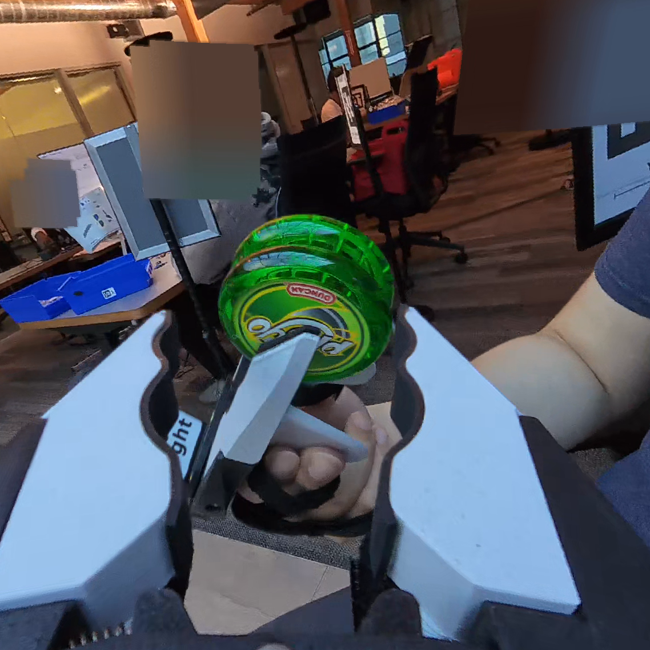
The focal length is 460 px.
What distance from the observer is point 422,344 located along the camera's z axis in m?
0.114

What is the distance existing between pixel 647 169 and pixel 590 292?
31.9 cm

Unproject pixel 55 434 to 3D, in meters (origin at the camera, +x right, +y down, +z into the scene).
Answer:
(-0.052, 0.021, 0.082)

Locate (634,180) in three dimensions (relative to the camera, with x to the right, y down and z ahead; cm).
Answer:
(36.8, -17.1, 60.5)

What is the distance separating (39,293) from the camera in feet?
5.889

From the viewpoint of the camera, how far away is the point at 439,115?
435.2 cm

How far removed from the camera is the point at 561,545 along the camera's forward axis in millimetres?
68

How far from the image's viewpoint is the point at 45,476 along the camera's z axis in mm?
73

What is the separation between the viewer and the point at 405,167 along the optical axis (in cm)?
244.9

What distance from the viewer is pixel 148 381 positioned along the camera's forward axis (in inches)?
3.82

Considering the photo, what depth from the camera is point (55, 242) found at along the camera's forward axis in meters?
3.454

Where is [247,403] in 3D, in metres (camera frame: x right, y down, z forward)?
(-0.029, 0.028, 0.159)

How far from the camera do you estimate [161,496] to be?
0.234ft
